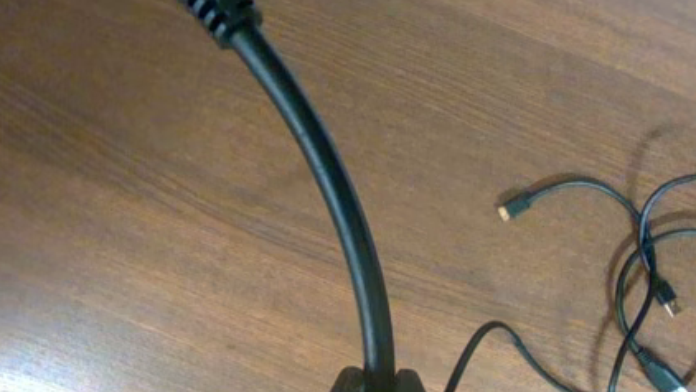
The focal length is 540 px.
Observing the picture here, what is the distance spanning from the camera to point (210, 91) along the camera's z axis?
1.649 feet

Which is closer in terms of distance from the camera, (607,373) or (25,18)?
(607,373)

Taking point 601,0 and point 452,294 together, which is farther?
point 601,0

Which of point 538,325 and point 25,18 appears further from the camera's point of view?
point 25,18

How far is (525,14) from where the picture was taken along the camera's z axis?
0.502 m

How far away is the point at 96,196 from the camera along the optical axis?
49.2 cm

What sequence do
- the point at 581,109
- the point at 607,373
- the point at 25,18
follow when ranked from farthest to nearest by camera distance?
the point at 25,18
the point at 581,109
the point at 607,373

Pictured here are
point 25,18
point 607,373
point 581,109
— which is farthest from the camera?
point 25,18

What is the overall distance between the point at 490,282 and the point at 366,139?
170 millimetres

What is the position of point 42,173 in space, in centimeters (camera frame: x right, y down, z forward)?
(-27.1, -1.9, 49.7)

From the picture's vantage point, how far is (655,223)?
1.527 ft

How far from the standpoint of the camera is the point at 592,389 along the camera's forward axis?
0.446 m

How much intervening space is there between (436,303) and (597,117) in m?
0.229

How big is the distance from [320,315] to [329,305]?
1.1 cm

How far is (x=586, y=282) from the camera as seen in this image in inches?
18.12

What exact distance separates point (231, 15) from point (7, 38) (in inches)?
21.08

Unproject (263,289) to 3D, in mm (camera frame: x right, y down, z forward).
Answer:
(-73, 81, 472)

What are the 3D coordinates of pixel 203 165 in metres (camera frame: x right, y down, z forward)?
(-0.128, -0.027, 0.492)

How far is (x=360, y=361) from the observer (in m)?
0.460

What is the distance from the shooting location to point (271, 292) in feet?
1.548

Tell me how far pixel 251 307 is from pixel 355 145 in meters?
0.169

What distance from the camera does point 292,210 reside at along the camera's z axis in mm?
482

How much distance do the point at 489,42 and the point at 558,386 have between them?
0.319m
